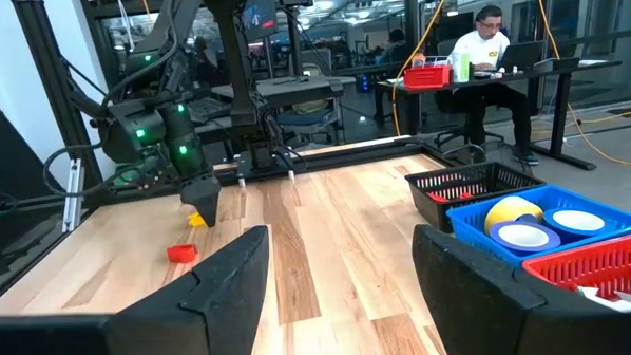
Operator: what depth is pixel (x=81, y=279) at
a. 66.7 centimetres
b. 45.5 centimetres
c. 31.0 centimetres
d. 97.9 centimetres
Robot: b
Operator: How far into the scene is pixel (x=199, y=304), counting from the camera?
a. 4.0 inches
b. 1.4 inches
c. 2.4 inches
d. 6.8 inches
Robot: c
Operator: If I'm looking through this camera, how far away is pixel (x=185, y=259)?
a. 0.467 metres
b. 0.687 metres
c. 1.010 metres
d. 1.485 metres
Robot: a
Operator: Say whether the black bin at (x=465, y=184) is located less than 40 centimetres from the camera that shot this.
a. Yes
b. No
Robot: b
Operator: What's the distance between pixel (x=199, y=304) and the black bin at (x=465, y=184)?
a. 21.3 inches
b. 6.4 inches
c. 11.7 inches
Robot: a
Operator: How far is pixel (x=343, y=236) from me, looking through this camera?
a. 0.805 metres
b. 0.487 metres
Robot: b
